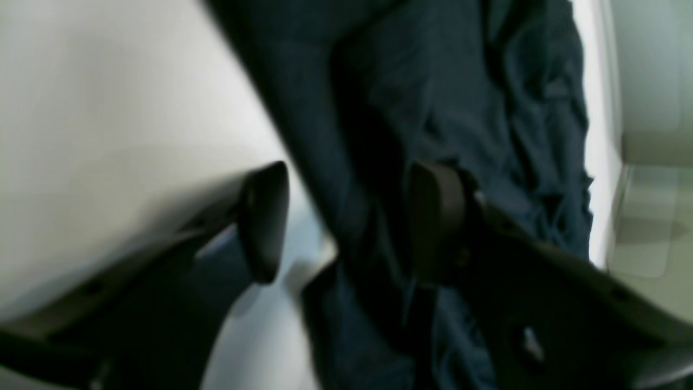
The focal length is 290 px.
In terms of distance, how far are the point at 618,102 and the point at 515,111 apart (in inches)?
20.31

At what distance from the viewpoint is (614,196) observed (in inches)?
25.51

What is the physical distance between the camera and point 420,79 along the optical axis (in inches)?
5.56

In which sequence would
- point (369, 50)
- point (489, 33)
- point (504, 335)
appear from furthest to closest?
point (489, 33) > point (369, 50) > point (504, 335)

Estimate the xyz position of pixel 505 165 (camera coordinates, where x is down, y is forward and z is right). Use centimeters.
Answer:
(-2.7, 24.6, 12.9)

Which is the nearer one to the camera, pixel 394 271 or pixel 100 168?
pixel 100 168

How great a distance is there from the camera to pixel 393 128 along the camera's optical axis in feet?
0.444

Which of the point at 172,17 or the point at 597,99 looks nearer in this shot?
the point at 172,17

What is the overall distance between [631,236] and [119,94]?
0.974 meters

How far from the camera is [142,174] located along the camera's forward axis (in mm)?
91

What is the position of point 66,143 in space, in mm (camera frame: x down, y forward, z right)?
(-15, 79, -78)

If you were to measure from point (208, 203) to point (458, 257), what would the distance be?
0.086 meters

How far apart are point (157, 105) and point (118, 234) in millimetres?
41

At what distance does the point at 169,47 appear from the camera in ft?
0.305

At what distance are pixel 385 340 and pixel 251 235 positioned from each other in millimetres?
114

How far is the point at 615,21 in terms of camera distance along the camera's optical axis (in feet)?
1.575

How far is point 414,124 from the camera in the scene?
0.139 meters

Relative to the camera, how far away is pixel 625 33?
0.487 m

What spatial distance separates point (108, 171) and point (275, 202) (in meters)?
0.049

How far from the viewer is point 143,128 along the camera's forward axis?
90 millimetres

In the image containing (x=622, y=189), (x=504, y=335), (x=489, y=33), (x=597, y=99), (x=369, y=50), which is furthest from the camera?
(x=622, y=189)

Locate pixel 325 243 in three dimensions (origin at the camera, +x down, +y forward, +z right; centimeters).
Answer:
(2.1, 13.9, -1.3)

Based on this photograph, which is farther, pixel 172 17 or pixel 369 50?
pixel 369 50
